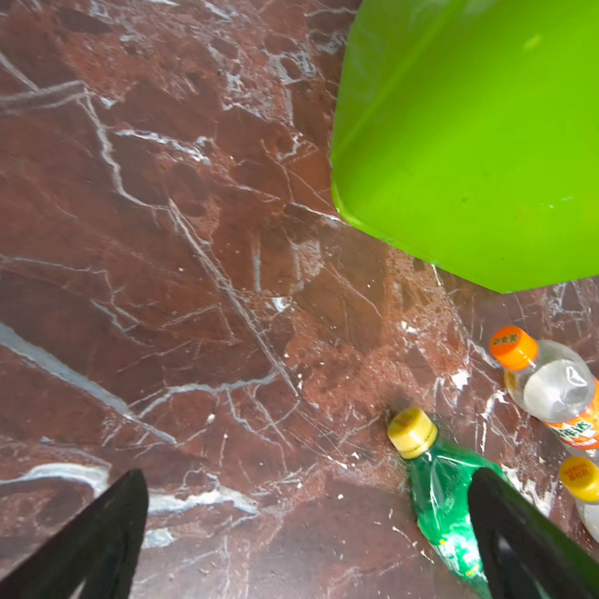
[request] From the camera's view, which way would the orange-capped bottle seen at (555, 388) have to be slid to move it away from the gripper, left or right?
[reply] right
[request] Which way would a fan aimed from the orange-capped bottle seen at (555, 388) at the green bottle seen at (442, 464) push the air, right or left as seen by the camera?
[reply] left
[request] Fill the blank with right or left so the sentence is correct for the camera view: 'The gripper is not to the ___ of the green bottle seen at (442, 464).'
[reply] right
